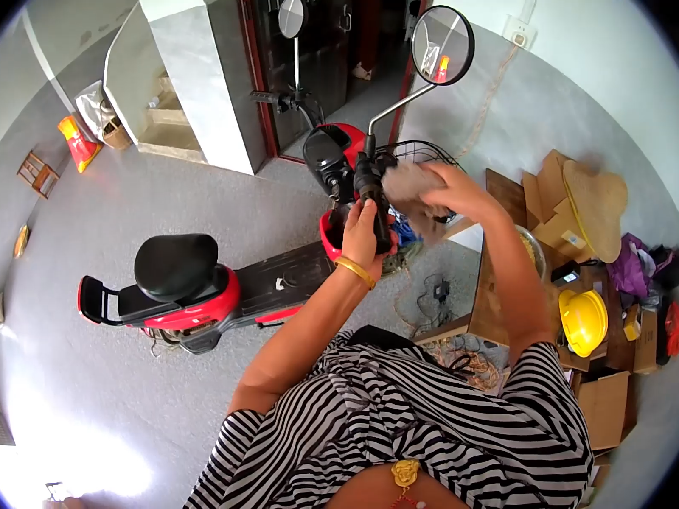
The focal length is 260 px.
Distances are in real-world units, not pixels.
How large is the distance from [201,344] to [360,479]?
3.262 feet

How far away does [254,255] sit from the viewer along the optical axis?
1361 millimetres

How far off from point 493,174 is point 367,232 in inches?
35.17

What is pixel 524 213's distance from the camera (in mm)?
829

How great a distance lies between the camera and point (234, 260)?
4.479 ft

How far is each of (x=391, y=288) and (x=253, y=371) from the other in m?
1.103

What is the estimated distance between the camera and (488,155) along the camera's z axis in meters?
0.864

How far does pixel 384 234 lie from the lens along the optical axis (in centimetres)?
34.7

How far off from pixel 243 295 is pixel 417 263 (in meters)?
0.918

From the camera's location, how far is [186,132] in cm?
130.9

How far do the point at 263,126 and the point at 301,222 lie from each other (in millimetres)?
638

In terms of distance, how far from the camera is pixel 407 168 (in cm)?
33.7

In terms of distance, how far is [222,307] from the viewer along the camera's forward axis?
0.916 m

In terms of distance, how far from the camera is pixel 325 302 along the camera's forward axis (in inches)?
12.35

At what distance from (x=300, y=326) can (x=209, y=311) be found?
0.692 m

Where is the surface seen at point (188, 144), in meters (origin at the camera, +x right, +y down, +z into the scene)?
(-0.992, -0.736, 1.405)

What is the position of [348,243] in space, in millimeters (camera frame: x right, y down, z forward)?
(12, -14, 327)

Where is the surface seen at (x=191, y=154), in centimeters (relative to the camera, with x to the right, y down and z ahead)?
(-100.4, -69.2, 147.6)
